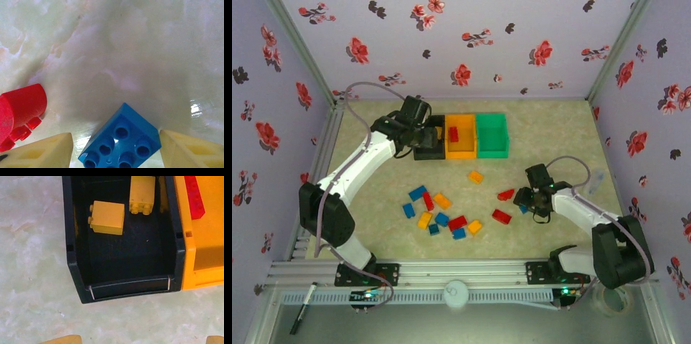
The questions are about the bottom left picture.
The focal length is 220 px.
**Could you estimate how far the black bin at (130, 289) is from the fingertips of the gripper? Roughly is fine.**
0.16 m

